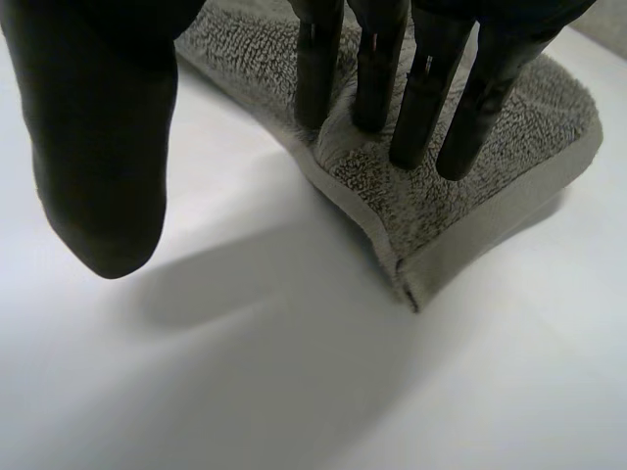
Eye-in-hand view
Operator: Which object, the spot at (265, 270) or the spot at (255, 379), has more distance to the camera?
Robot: The spot at (265, 270)
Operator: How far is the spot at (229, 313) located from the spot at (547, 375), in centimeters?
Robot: 12.6 centimeters
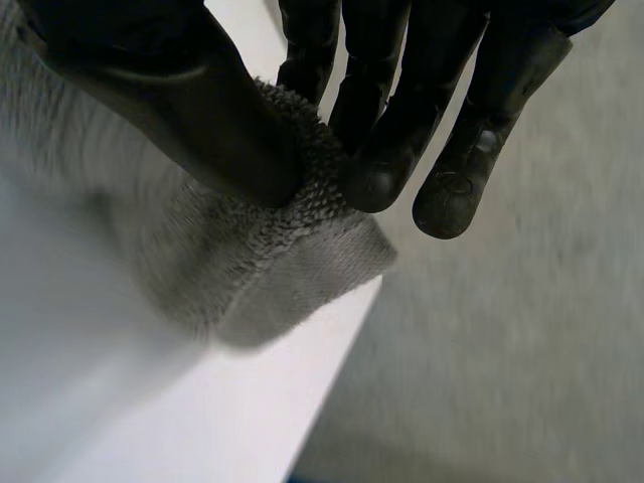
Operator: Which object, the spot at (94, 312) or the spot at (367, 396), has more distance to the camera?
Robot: The spot at (367, 396)
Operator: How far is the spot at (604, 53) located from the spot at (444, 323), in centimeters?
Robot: 41.6 centimeters
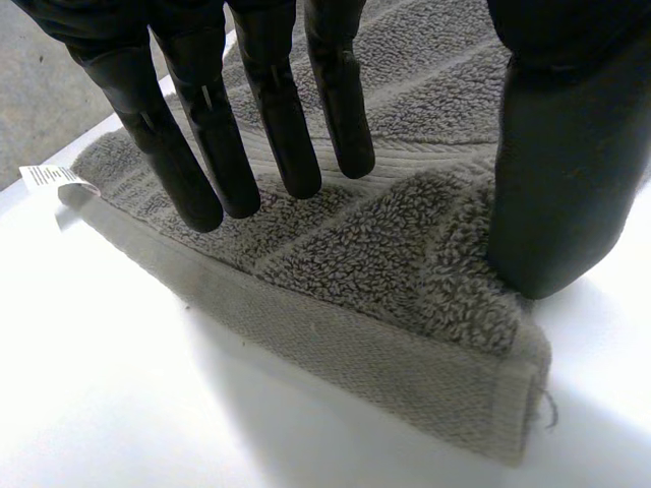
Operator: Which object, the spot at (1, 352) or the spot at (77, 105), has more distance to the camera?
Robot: The spot at (77, 105)
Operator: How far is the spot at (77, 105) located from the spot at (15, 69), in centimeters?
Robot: 7.5 centimeters
